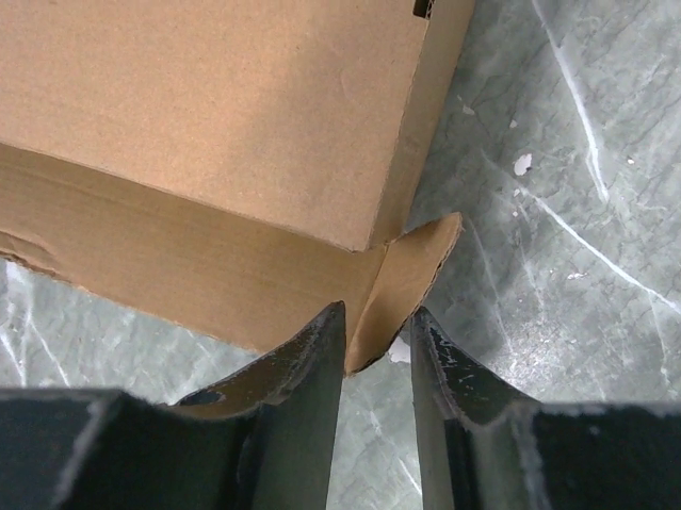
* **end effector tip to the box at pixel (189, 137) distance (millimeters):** 75
